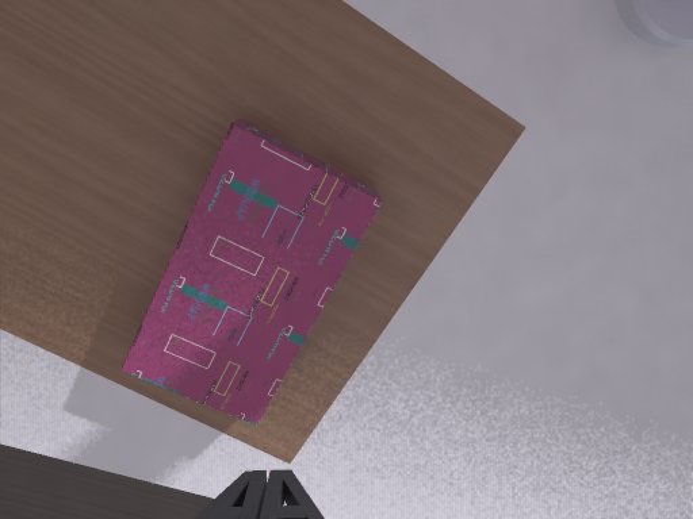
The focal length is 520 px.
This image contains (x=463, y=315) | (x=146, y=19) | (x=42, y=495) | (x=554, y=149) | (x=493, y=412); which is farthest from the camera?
(x=42, y=495)

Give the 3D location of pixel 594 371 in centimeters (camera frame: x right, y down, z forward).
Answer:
(18.8, 8.5, 39.6)

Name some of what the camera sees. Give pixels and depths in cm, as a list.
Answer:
- box (249,273): 32.2 cm

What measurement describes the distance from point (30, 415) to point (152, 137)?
23.1cm

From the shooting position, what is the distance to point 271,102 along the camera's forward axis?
32.3 centimetres

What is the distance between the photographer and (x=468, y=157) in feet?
1.113

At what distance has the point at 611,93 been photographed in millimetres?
330

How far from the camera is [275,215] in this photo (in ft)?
1.019

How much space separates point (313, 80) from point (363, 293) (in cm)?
14.6

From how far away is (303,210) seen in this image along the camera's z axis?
0.310 metres

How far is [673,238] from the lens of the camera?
0.364 metres

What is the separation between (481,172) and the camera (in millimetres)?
343

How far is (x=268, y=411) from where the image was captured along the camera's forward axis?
1.295 feet

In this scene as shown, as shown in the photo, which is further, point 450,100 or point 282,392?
point 282,392

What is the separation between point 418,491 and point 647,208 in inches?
10.88

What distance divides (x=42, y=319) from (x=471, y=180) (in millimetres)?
309

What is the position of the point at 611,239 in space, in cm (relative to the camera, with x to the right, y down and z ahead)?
(18.4, -1.4, 36.2)

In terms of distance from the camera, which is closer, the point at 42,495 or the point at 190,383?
the point at 190,383
